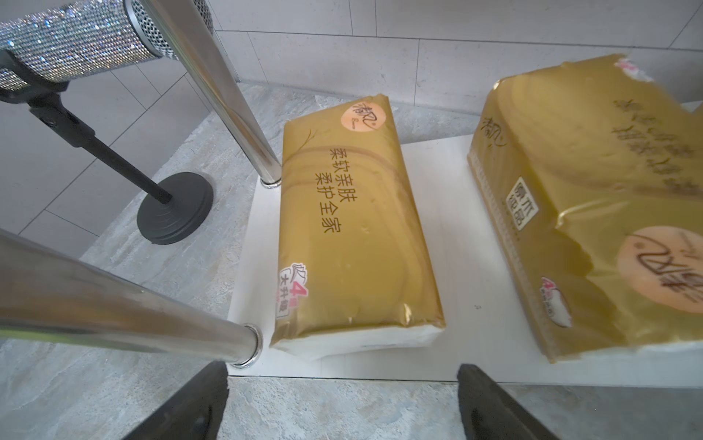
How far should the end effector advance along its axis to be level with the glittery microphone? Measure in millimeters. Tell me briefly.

Close to 160 mm.

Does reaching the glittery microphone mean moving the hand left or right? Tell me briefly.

Left, as far as I can tell.

